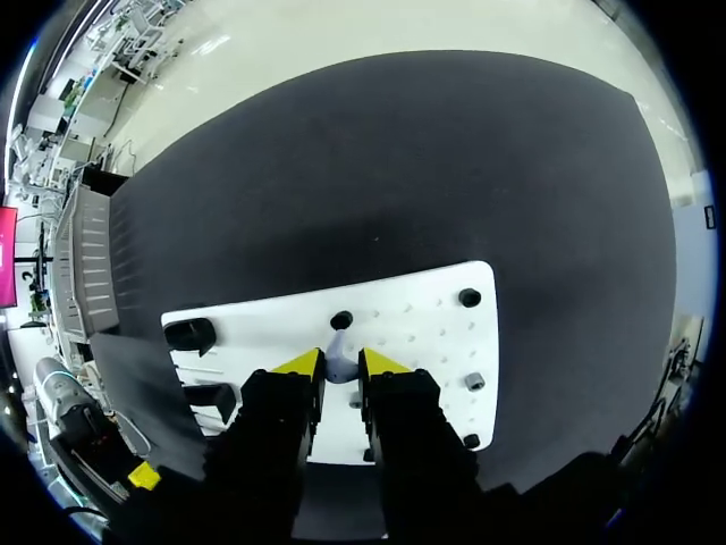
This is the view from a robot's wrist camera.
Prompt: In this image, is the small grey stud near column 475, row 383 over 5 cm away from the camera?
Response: Yep

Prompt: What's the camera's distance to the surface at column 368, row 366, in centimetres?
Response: Roughly 9.4 cm

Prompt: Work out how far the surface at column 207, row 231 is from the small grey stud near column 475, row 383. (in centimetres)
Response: Roughly 23.4 cm

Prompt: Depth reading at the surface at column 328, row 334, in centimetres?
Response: Roughly 15.4 cm

